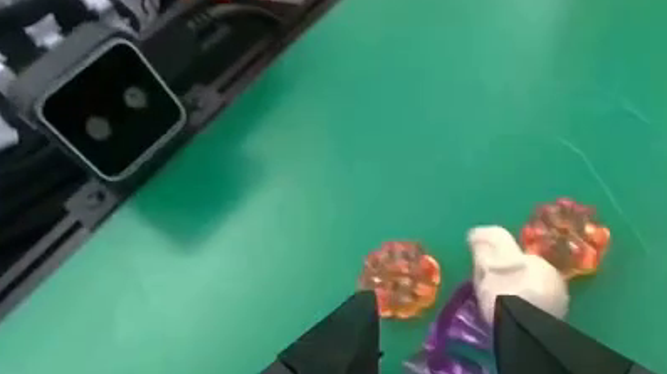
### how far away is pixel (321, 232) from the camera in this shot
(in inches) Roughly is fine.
7 inches

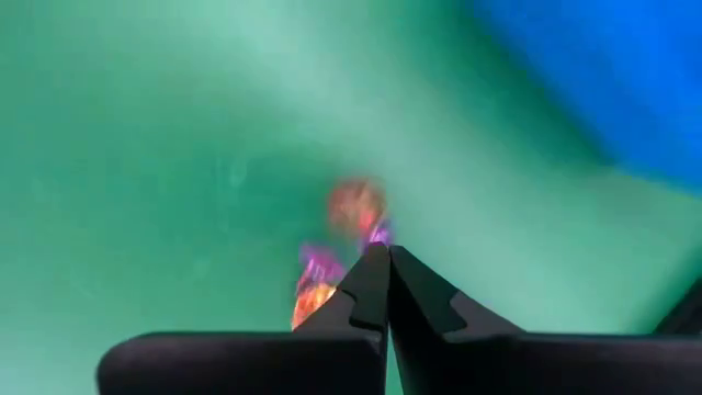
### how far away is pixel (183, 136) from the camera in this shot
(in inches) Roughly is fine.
5 inches

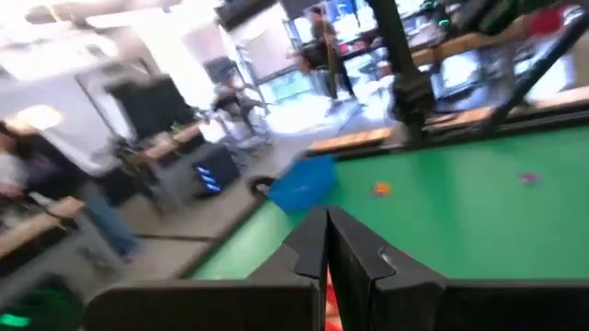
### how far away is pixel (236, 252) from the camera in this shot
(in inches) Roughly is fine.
22 inches

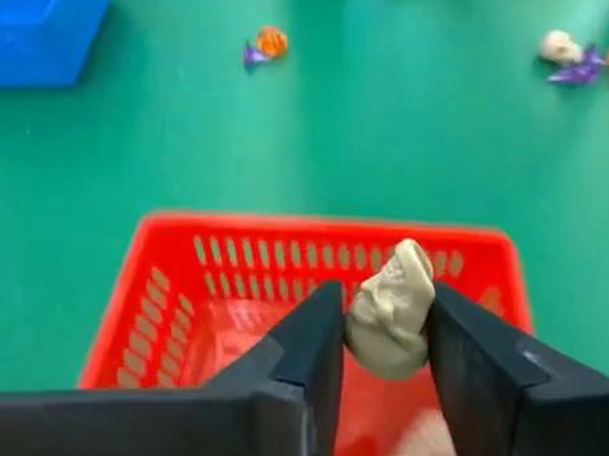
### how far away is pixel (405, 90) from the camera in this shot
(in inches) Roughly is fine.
12 inches

